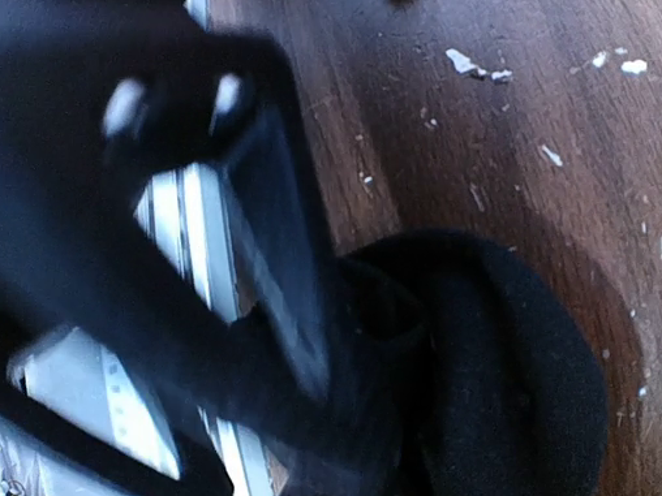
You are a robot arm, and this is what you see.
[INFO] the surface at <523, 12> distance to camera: 75 mm
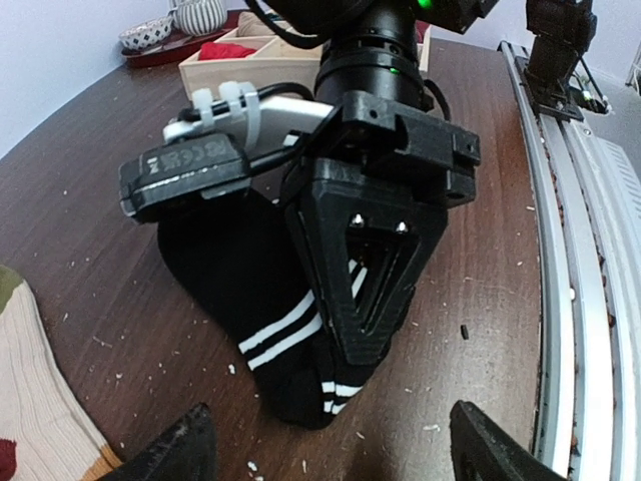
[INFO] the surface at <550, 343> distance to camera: 158 mm
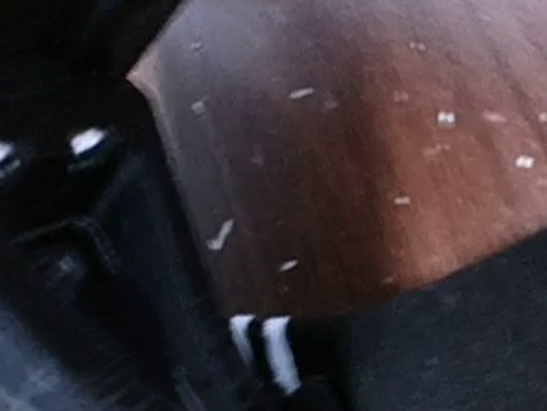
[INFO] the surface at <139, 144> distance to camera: 103 mm
